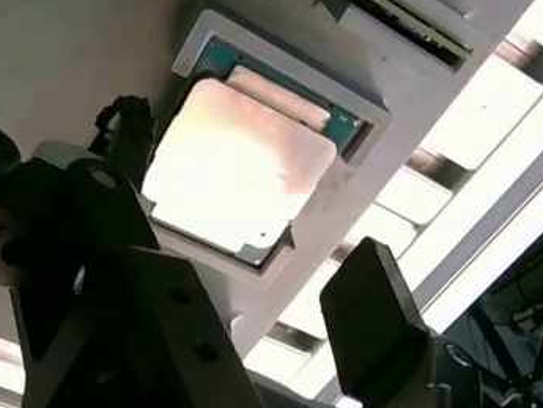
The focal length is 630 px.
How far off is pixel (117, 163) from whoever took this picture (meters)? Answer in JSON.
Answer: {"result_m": 0.130}
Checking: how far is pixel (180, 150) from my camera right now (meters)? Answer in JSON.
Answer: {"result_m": 0.163}
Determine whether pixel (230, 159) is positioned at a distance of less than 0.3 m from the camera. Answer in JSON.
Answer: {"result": true}
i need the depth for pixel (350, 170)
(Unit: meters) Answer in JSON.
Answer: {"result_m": 0.188}
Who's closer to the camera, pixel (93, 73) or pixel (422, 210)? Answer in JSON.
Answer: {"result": "pixel (93, 73)"}
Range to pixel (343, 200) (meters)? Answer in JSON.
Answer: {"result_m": 0.193}
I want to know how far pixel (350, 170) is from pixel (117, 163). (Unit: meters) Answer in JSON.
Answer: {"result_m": 0.080}
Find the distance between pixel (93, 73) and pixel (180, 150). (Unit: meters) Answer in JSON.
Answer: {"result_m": 0.032}
